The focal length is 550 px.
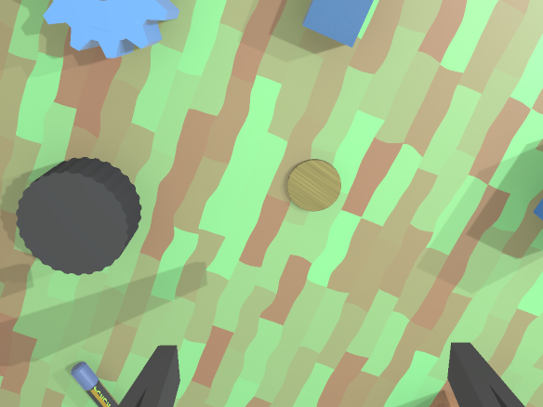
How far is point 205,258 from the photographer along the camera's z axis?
0.234 meters

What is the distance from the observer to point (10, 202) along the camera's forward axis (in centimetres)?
22.8

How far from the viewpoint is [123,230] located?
20.8 cm

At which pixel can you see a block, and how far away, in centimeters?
[341, 6], 18.3 centimeters

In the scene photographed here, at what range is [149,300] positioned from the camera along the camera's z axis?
24.2cm

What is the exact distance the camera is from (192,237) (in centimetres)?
23.1

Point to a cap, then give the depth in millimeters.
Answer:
(79,216), 207 millimeters

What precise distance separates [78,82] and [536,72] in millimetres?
172

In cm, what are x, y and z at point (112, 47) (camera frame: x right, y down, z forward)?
(-5.3, -5.2, 18.4)

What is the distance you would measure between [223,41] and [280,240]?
0.083m

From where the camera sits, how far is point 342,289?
0.778ft

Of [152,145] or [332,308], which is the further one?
[332,308]

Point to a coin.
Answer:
(313,185)

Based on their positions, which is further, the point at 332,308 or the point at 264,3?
the point at 332,308

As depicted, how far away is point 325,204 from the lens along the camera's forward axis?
222mm

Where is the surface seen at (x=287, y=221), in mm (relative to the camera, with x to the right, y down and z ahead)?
(7, 7, 227)

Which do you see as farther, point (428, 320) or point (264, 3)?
point (428, 320)

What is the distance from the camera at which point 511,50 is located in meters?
0.201

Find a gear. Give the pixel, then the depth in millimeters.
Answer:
[112, 14], 180 millimeters

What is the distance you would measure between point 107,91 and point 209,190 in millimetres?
54

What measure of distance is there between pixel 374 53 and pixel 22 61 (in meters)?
0.131
